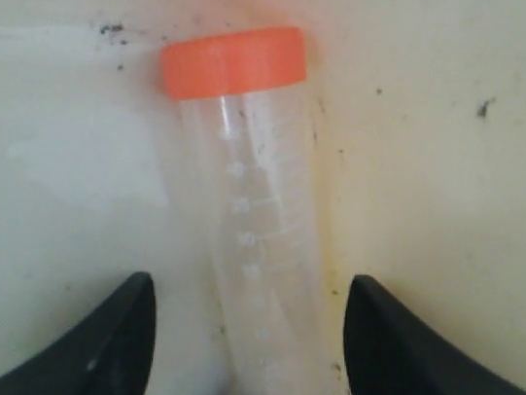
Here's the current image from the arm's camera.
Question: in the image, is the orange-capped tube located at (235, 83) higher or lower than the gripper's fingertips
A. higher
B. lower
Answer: A. higher

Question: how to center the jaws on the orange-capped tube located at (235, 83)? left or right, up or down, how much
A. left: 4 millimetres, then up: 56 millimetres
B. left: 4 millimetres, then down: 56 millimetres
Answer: A. left: 4 millimetres, then up: 56 millimetres

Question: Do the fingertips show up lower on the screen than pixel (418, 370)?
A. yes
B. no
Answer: B. no

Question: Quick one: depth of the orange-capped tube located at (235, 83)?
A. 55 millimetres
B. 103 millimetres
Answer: B. 103 millimetres

